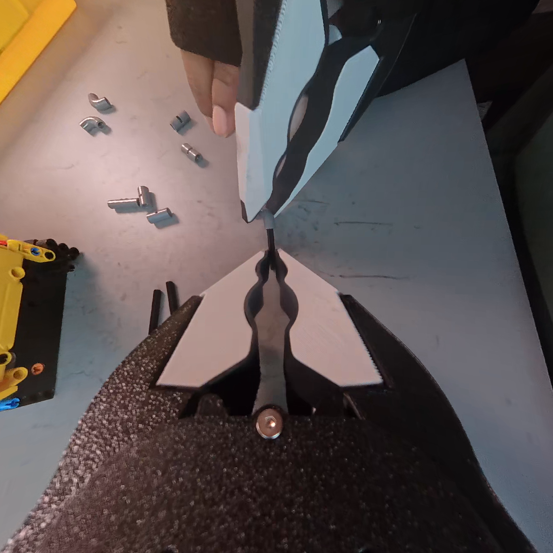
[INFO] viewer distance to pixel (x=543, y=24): 9.7 in
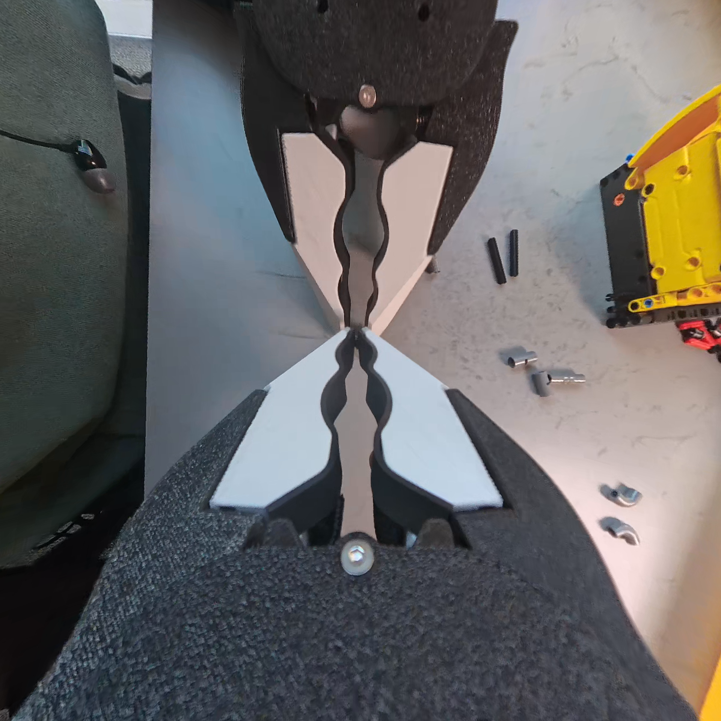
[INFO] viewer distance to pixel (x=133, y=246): 7.2 in
